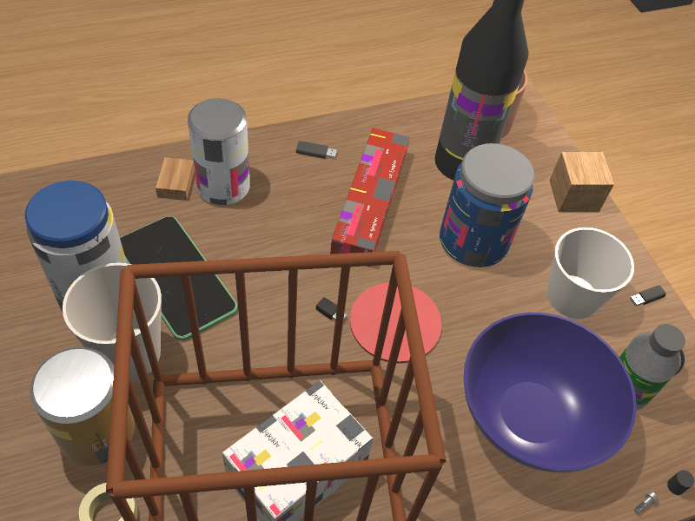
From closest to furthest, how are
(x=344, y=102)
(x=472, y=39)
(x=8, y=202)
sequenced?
(x=472, y=39) < (x=8, y=202) < (x=344, y=102)

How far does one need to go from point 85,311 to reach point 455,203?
410 mm

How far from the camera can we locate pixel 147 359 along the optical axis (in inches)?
30.17

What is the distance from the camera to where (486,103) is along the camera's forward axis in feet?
2.865

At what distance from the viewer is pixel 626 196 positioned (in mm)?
1890

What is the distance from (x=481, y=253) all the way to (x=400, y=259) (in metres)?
0.259

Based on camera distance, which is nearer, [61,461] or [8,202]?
[61,461]

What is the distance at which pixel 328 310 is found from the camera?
2.772 feet

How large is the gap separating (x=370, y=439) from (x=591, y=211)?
18.02 inches

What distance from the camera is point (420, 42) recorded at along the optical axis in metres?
2.180

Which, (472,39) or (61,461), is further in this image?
(472,39)

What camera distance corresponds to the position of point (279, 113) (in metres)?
1.972

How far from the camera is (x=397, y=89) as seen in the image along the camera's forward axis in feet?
6.750

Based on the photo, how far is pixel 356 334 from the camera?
837mm

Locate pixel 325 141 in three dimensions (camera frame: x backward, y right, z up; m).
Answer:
(-1.011, -0.030, 0.159)

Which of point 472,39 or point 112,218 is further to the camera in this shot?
point 472,39

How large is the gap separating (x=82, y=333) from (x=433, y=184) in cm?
47.0

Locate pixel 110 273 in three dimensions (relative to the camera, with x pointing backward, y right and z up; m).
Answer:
(-0.755, -0.236, -0.013)

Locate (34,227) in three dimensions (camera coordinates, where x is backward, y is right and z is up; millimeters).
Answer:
(-707, -292, 31)

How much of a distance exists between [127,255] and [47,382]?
23.6cm

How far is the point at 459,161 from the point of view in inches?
37.69

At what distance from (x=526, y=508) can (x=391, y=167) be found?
16.93 inches

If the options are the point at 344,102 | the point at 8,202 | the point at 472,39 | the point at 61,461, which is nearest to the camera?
the point at 61,461
